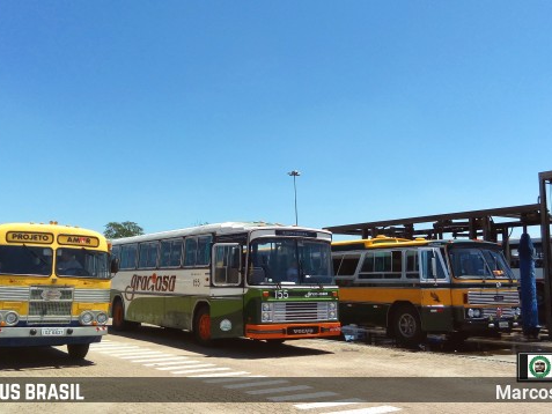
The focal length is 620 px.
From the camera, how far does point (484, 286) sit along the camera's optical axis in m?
16.5

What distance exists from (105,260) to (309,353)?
5378mm

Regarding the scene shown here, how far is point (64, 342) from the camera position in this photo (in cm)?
1209

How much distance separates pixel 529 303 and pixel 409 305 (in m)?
3.93

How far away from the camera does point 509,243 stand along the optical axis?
27.8m

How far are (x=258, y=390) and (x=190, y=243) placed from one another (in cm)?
778

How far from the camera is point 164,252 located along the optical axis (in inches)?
731

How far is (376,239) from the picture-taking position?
1938 centimetres

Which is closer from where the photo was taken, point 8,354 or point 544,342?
point 8,354

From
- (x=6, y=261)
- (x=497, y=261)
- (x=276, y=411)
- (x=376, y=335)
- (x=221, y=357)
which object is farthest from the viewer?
(x=376, y=335)

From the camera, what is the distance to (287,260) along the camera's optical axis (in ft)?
49.5

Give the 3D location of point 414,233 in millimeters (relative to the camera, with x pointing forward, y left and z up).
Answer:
(25598, -5725, -1076)

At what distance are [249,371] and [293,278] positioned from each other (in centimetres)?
351

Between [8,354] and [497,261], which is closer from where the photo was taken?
[8,354]

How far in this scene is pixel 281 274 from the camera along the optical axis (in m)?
14.9

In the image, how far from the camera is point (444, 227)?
990 inches

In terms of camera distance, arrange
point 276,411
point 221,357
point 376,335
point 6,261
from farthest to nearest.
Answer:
point 376,335, point 221,357, point 6,261, point 276,411

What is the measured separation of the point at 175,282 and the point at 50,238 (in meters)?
5.55

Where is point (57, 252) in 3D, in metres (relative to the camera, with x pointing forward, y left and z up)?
(12.42, 4.36, -0.91)

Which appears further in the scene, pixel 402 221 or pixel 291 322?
pixel 402 221

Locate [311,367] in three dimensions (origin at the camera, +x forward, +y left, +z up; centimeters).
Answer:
(1256, -73, -324)

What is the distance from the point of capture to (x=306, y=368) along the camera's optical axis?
12.4 metres

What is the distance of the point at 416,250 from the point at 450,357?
379cm
